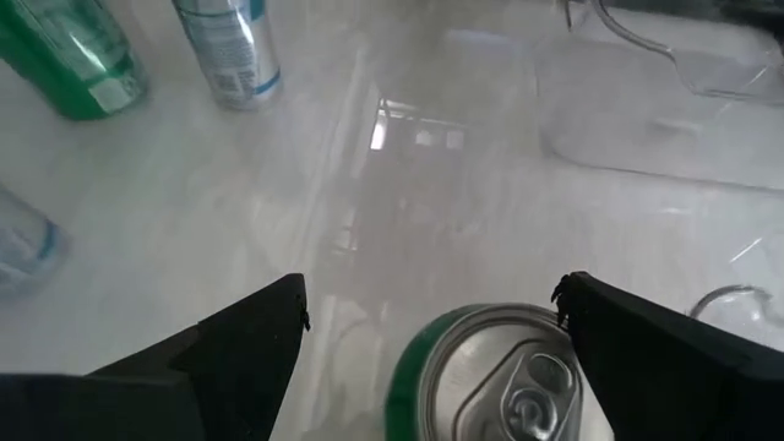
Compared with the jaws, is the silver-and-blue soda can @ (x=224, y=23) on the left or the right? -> Left, that's it.
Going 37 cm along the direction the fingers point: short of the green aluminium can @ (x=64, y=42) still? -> No.
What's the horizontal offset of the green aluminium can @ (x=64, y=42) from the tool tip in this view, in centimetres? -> 20.1 cm to the left.
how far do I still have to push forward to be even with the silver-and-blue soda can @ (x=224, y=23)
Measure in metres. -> 0.167 m in the pointing direction.
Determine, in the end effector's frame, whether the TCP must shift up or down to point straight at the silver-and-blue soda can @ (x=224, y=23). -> It's up in the gripper's frame.
